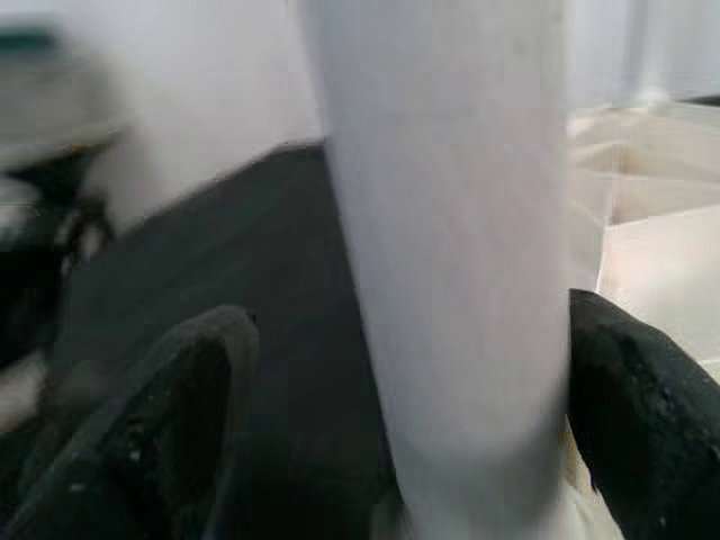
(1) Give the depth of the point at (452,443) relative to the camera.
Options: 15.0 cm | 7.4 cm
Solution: 7.4 cm
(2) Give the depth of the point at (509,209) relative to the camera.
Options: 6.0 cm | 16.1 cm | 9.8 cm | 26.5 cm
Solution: 6.0 cm
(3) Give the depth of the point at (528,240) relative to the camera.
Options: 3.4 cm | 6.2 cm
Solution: 6.2 cm
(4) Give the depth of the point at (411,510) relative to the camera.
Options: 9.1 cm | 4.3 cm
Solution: 9.1 cm
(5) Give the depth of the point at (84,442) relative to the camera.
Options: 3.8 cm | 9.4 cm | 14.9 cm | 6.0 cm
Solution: 6.0 cm
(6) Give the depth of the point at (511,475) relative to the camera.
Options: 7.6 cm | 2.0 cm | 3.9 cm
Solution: 7.6 cm
